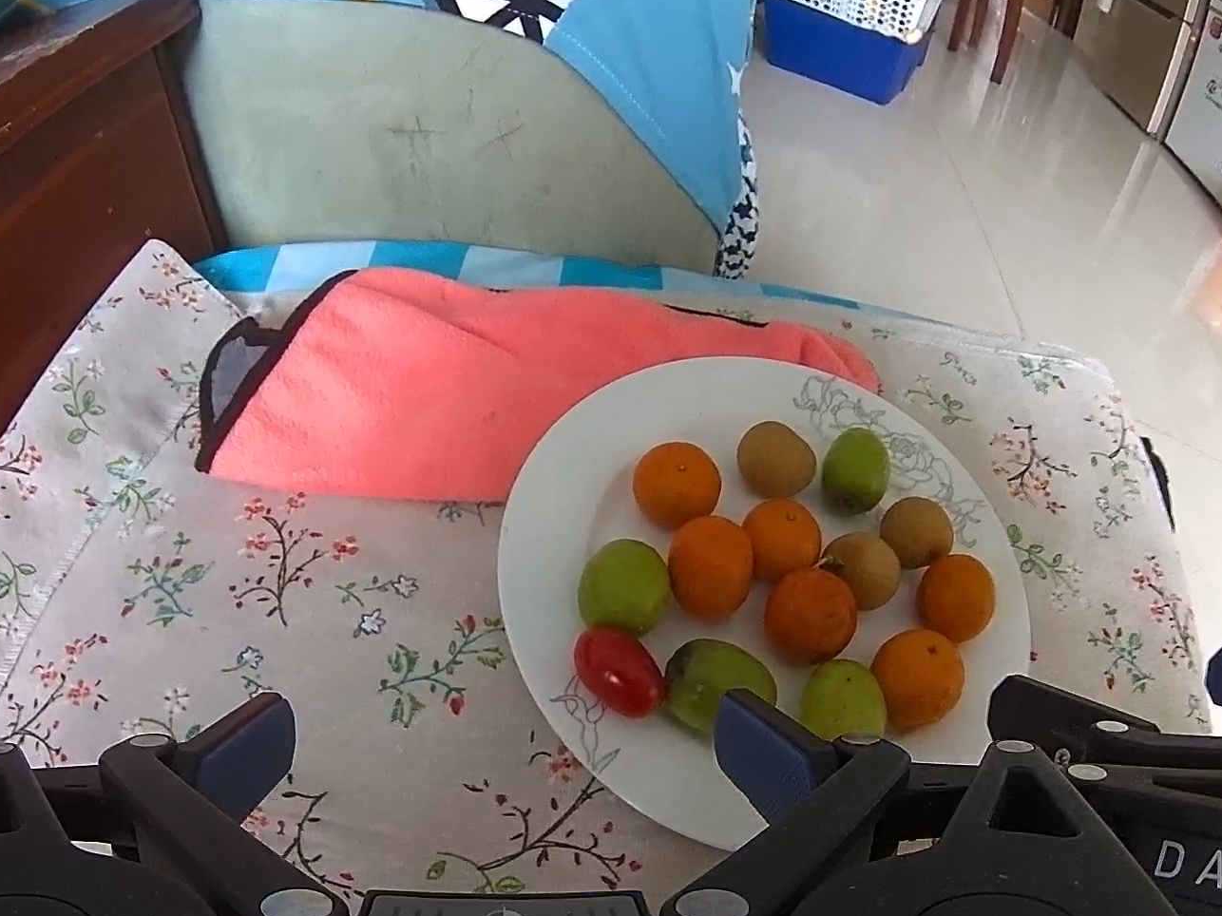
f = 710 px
<question>To set a cup down right next to the pink towel at [402, 385], which side of the image should it go on, left or right?</question>
<answer>Left.</answer>
<question>Starting from the centre of the picture, which direction leads toward the pink towel at [402, 385], left or right?</question>
<answer>Left.</answer>
